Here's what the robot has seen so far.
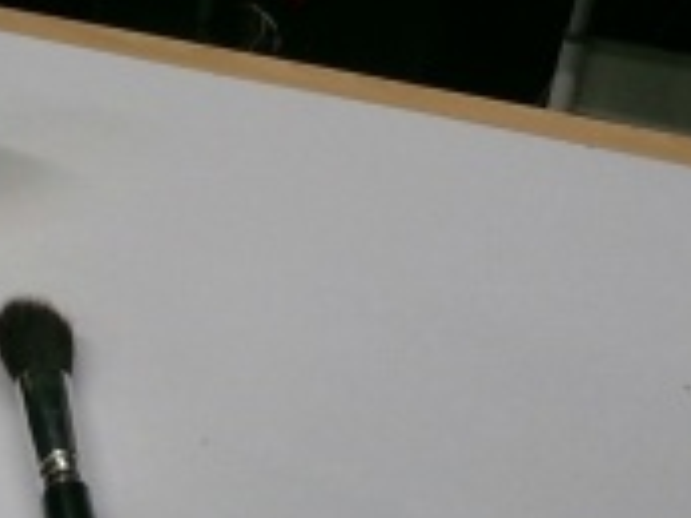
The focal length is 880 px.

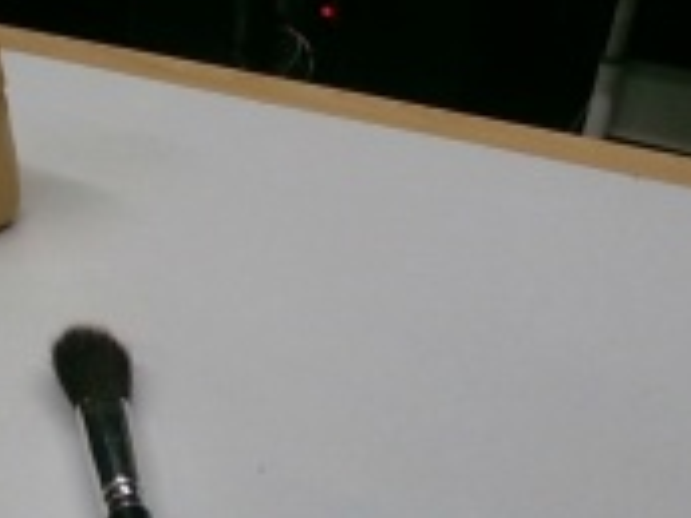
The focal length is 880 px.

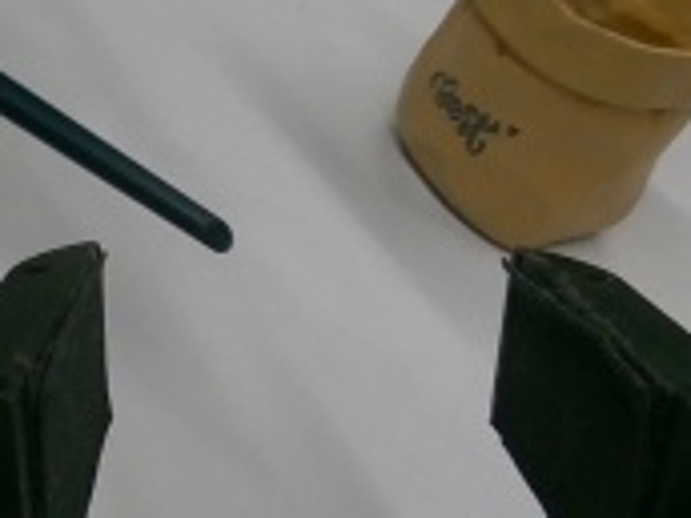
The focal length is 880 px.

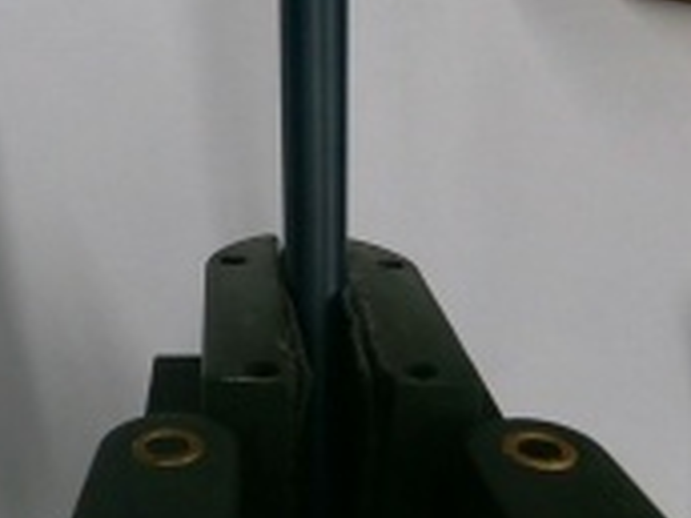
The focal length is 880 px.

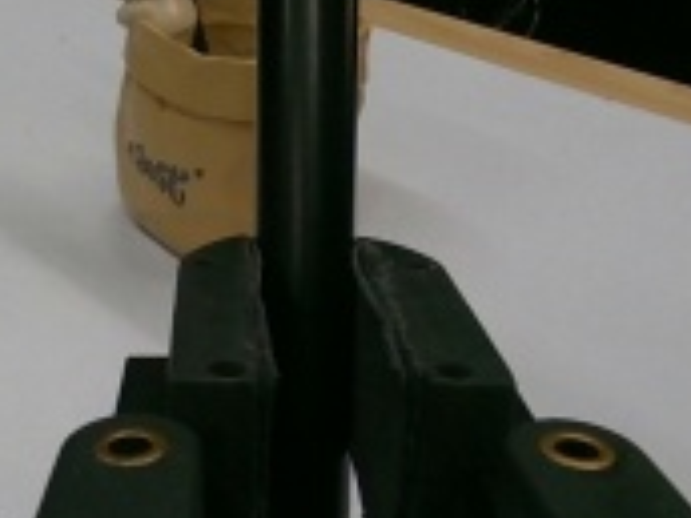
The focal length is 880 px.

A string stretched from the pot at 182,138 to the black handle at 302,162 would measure 180mm.
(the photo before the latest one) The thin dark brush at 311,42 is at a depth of 79mm.
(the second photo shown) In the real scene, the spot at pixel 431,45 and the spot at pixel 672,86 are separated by 458mm, point to point.
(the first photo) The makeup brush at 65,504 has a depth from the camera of 193mm.
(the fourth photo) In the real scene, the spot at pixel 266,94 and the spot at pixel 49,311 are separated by 62mm, point to point.
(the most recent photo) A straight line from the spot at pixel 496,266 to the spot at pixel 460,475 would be 235mm long.
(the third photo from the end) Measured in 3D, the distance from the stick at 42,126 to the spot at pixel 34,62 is 141mm.
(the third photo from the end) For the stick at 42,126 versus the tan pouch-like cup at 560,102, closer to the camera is the stick.
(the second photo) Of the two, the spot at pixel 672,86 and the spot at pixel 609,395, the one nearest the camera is the spot at pixel 609,395.
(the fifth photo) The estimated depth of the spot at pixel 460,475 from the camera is 73mm.
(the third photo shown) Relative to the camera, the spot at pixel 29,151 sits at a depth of 250mm.
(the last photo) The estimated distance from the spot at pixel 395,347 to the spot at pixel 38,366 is 190mm.
